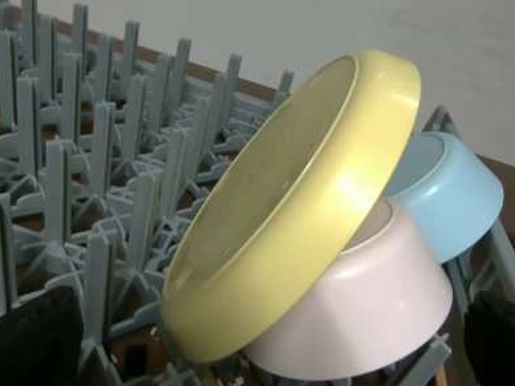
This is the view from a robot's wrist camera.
- Where does the white bowl at (370, 312) sit, left or right, with respect to the gripper?
- Right.
- Where does the light-blue bowl at (445, 185) sit, left or right, with respect to the gripper?
- Right.
- Along the line the hand is pointing, how far ahead of the fingertips does the yellow plate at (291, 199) lie in inches?
- 2.2 inches.
- Where does the white bowl at (370, 312) lie vertically with respect to the gripper's line of approach, according to the wrist camera in inches?
- Down: 2.8 inches.
- In the direction the gripper is pointing, how far off is the light-blue bowl at (445, 185) in inches?
- 6.5 inches.
- how far ahead of the gripper tips is the white bowl at (370, 312) along its axis
Answer in inches.
- 2.7 inches.
